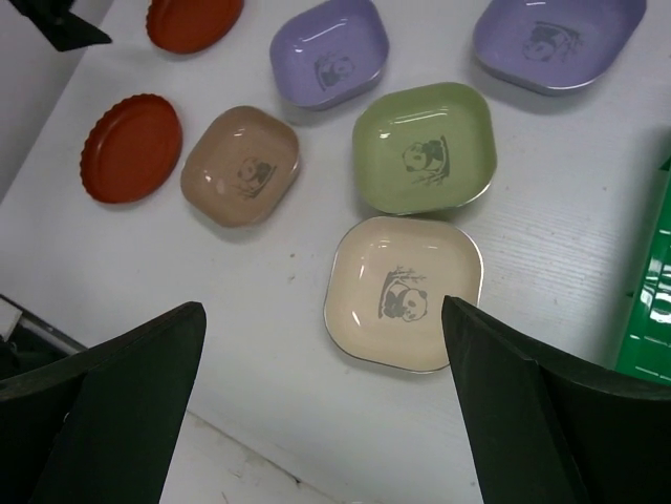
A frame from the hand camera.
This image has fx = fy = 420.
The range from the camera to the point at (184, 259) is 52.1 centimetres.
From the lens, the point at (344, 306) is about 43.8 centimetres away.
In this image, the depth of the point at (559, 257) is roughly 38.7 centimetres.
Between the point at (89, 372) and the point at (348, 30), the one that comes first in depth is the point at (89, 372).
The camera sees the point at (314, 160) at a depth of 50.0 centimetres.
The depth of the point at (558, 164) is 41.0 centimetres.
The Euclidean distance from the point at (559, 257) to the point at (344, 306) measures 21.4 centimetres.
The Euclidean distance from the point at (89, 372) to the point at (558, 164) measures 43.9 centimetres.
